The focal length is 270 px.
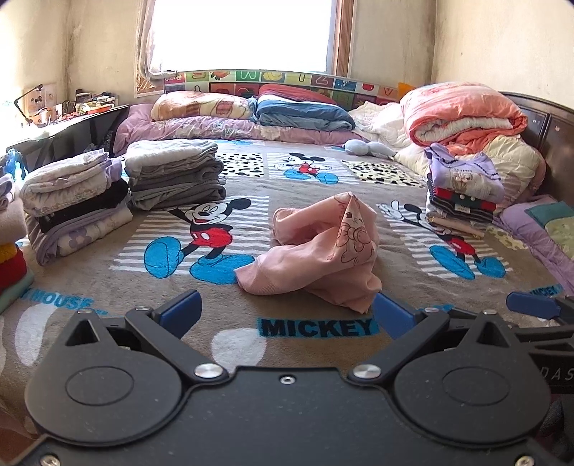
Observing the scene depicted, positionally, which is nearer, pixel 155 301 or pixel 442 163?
pixel 155 301

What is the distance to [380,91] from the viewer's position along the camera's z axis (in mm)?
1715

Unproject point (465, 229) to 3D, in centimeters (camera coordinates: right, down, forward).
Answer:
(49.0, -0.3, 62.7)

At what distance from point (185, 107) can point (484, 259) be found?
1.554 metres

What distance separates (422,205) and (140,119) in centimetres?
158.3

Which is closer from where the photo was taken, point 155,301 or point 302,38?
point 155,301

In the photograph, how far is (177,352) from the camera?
0.216ft

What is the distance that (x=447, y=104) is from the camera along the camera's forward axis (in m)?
0.902

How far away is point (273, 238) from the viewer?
0.533 metres

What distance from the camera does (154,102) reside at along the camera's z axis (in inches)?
62.84

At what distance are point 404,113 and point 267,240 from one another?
3.682 ft

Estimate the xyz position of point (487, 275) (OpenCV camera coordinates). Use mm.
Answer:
(444, 100, 470)

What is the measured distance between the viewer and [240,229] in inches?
21.88

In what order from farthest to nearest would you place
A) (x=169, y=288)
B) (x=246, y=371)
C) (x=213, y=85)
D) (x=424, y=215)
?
(x=213, y=85), (x=424, y=215), (x=169, y=288), (x=246, y=371)

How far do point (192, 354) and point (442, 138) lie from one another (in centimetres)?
119.5

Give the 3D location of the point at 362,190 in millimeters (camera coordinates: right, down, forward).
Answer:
(235, -127, 821)

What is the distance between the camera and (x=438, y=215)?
652 millimetres

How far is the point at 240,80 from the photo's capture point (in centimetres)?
160.2

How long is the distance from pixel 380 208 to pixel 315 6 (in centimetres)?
178.6

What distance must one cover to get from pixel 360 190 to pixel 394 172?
32.6 cm

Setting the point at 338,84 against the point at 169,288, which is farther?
the point at 338,84

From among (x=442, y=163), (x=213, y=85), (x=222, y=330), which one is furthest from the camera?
(x=213, y=85)

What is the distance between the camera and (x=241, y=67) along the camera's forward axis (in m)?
1.617
